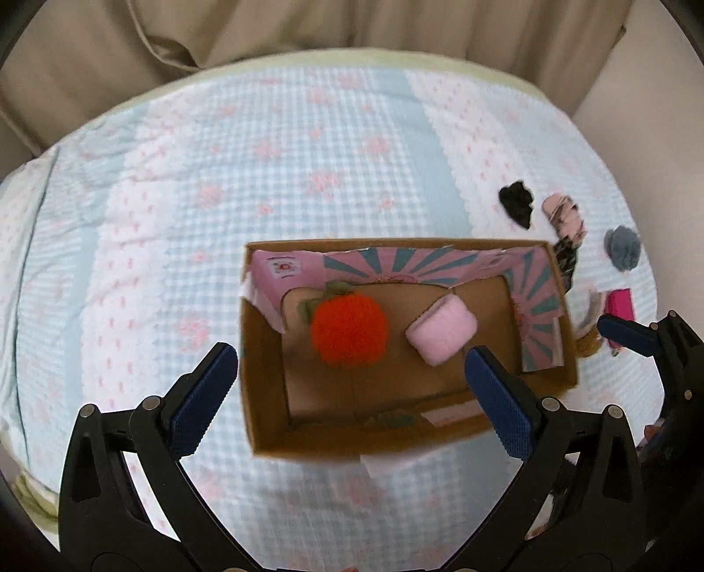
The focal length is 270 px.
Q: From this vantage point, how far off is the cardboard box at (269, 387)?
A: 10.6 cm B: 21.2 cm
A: B
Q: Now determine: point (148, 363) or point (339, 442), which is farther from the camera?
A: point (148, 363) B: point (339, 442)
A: A
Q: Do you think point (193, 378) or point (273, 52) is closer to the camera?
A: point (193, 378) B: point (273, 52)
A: A
